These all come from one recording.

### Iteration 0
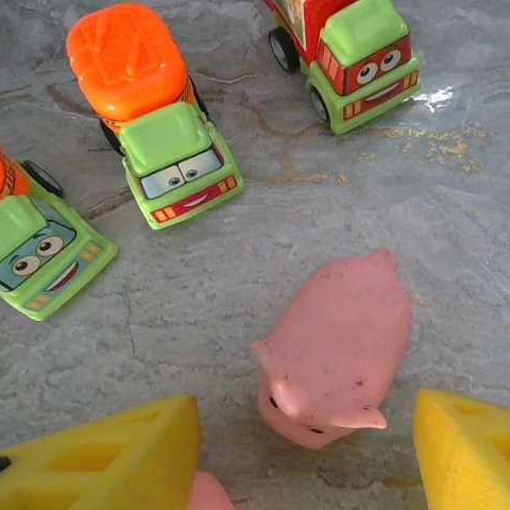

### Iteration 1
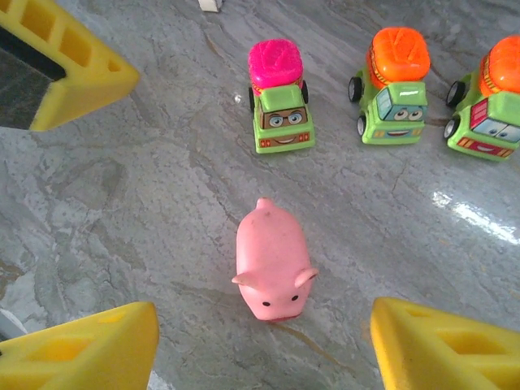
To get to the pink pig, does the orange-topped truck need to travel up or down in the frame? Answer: Down
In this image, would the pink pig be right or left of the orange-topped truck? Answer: Left
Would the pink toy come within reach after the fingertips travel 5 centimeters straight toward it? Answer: No
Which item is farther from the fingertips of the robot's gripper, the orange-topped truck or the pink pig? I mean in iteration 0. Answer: The orange-topped truck
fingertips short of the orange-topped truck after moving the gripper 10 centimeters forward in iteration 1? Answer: No
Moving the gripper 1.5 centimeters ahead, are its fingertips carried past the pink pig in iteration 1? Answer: No
